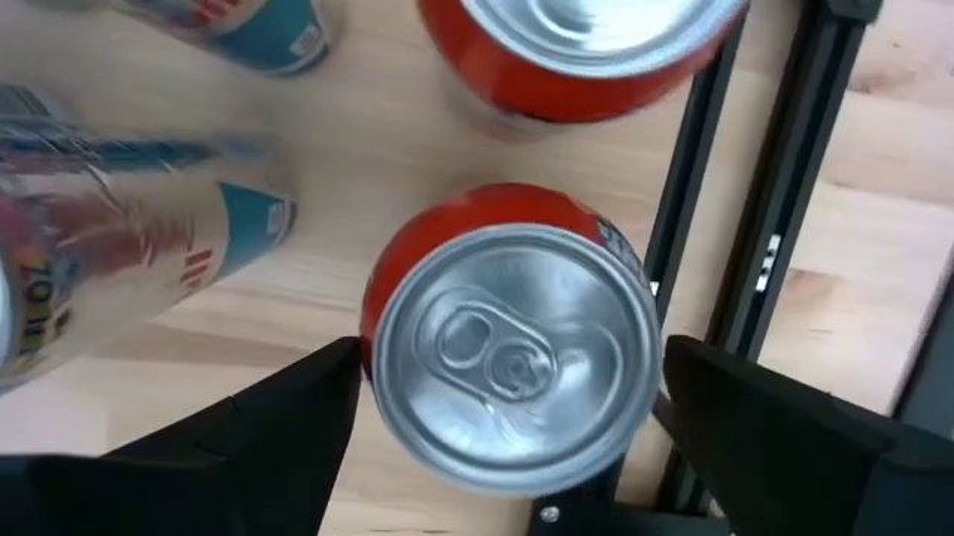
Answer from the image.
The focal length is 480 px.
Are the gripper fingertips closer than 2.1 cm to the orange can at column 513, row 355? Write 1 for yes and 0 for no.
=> 1
